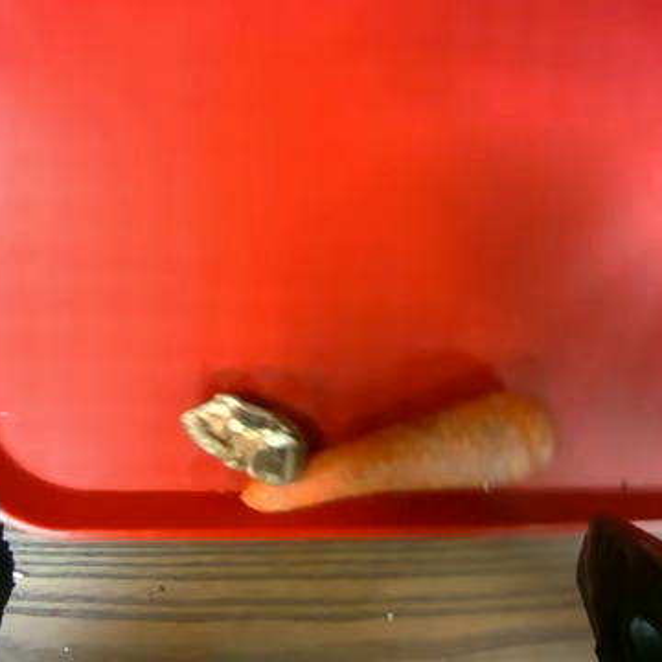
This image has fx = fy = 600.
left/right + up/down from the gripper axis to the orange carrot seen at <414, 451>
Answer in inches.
1.9 in to the right, 3.1 in down.
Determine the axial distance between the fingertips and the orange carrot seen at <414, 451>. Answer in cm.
12.6 cm.
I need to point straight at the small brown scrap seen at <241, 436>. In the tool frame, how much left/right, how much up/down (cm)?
2.1 cm to the left, 6.9 cm down.
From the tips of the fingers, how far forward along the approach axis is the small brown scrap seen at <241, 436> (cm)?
12.3 cm.
